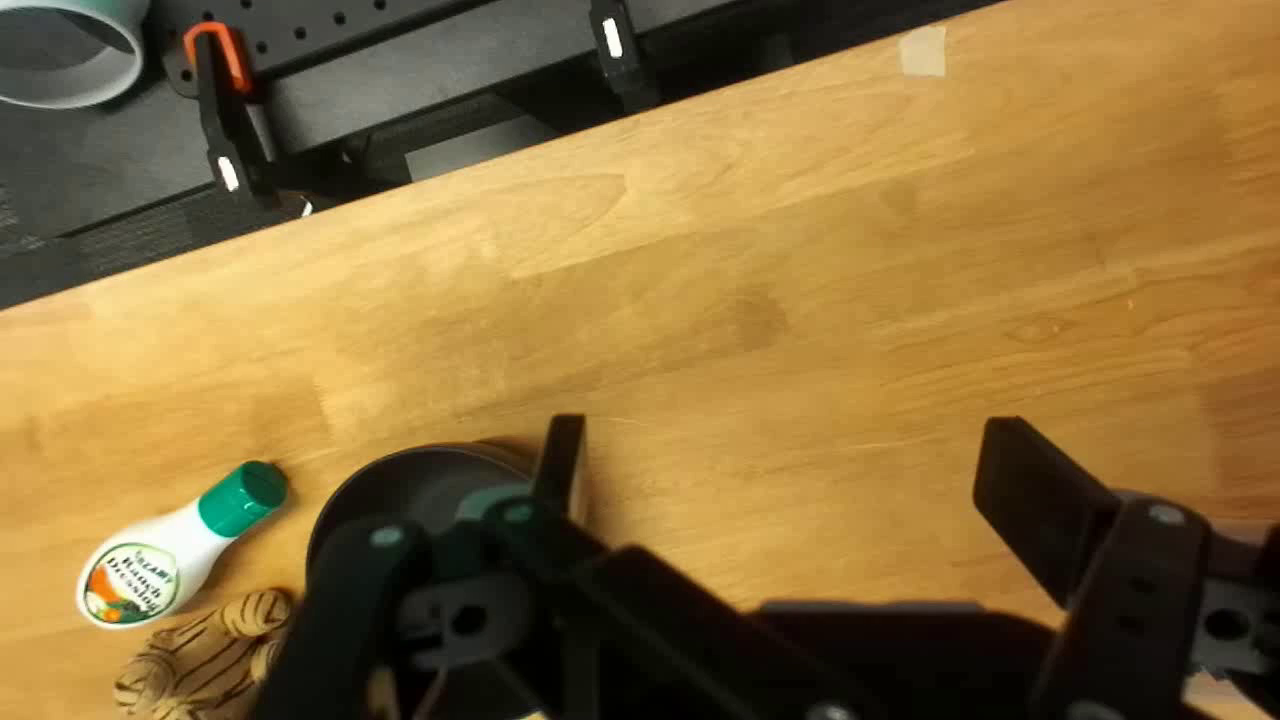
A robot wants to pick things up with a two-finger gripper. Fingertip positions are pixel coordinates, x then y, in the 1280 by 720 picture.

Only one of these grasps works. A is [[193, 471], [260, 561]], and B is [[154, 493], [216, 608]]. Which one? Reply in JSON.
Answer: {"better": "A", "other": "blocked"}

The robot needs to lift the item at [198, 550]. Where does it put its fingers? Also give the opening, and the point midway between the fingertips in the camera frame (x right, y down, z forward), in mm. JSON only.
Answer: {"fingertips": [[126, 515], [252, 549]], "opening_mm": 90, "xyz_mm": [-299, 111, 483]}

